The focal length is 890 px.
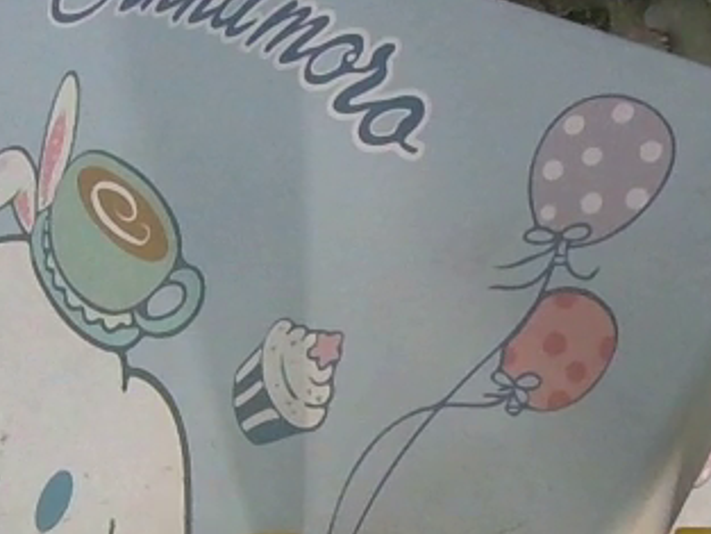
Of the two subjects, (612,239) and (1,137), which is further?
(1,137)

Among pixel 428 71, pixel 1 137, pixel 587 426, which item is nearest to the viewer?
pixel 587 426

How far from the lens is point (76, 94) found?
14.0 centimetres

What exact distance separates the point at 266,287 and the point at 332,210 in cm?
1.2

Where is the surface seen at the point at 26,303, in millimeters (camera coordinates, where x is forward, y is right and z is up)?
(134, -46, -5)

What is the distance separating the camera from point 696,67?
8.8cm

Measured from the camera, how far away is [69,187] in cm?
13.5

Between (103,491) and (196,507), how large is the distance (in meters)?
0.015

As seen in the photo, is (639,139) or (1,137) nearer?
(639,139)

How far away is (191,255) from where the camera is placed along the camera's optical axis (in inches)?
4.63

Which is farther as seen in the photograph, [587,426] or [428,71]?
[428,71]

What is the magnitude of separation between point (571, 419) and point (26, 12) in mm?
117

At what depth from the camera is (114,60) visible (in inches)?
5.41

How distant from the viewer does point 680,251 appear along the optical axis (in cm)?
8.3

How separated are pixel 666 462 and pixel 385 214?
0.042 metres

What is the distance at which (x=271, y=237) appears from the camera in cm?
11.1

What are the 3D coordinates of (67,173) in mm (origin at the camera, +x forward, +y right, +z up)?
(136, -42, 14)

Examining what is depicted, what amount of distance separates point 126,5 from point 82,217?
3.4 centimetres

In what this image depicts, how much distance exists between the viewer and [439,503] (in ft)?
0.295

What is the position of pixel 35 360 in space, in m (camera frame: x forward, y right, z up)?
(0.129, -0.043, -0.013)

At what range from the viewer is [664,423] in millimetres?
80

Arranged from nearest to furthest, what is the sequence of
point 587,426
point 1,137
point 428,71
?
point 587,426 < point 428,71 < point 1,137
